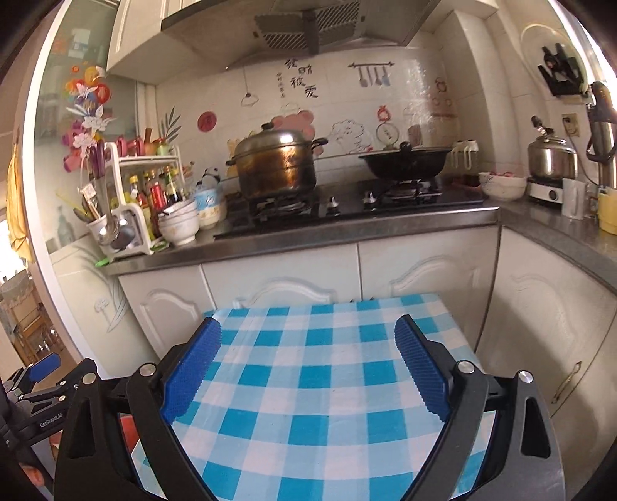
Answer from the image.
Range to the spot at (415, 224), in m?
0.492 metres
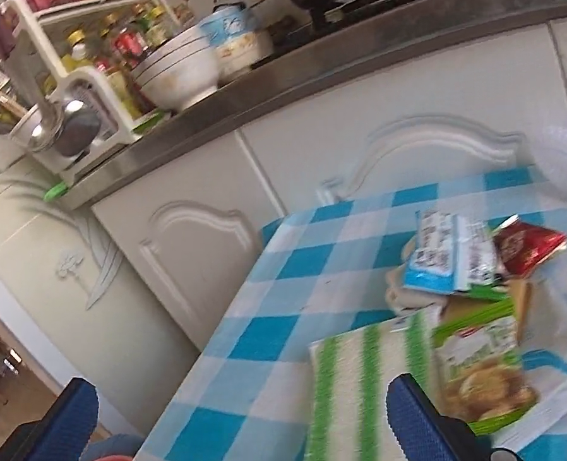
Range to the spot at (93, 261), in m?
0.800 metres
